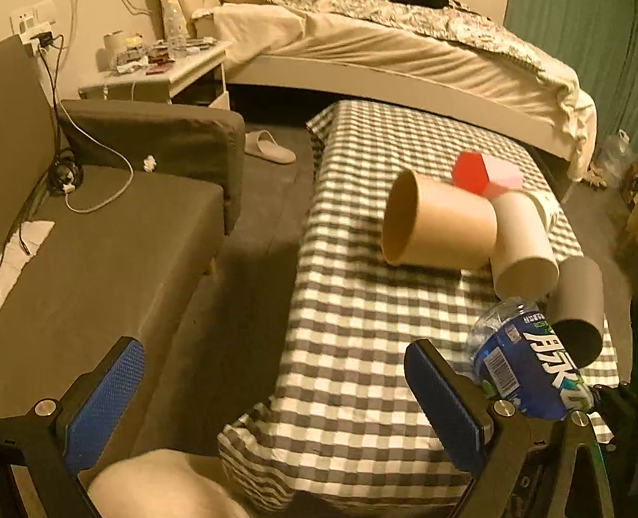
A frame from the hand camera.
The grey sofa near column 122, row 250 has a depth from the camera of 516mm.
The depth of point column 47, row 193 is 575mm.
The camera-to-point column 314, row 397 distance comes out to 211mm.
